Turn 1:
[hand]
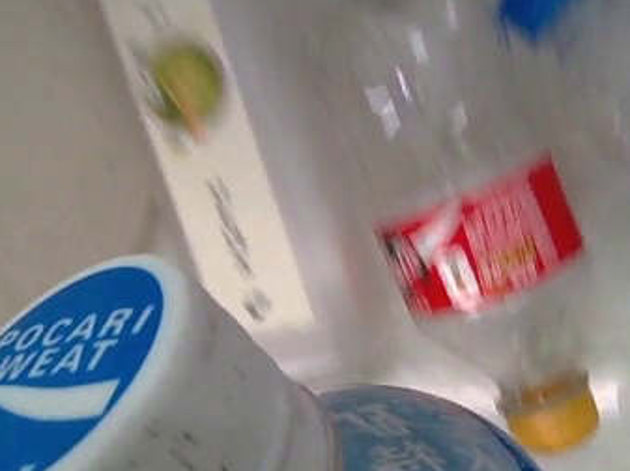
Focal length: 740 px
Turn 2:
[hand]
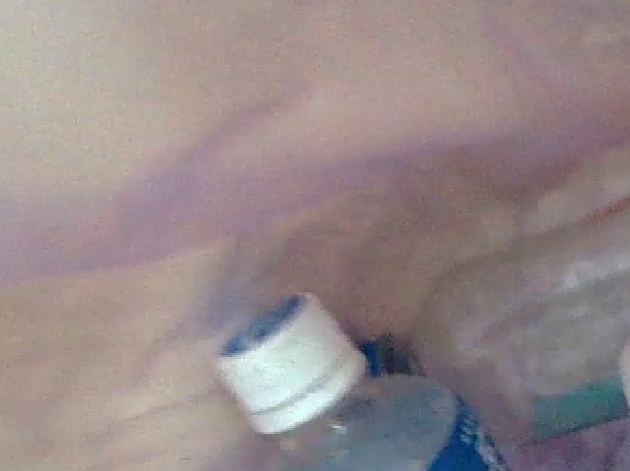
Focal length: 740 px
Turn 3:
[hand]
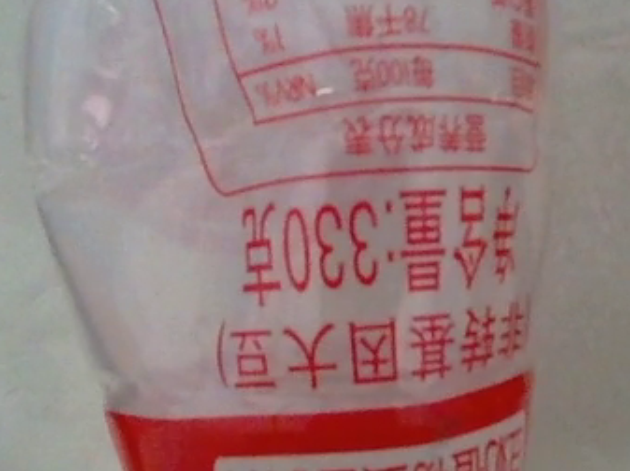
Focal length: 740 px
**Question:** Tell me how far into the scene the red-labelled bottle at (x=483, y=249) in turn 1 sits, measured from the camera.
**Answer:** 8.3 in

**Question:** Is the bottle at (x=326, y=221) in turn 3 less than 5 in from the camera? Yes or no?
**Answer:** yes

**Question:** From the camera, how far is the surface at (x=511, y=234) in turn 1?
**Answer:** 8.3 in

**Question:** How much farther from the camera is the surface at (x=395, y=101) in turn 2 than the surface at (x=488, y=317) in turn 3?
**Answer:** 8.3 in

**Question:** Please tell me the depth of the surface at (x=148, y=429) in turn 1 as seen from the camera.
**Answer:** 2.3 in

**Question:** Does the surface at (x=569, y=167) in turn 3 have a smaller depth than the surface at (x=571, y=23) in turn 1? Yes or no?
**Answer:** yes

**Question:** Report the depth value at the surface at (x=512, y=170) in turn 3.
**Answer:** 2.5 in

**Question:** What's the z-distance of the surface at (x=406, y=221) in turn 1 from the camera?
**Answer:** 8.6 in

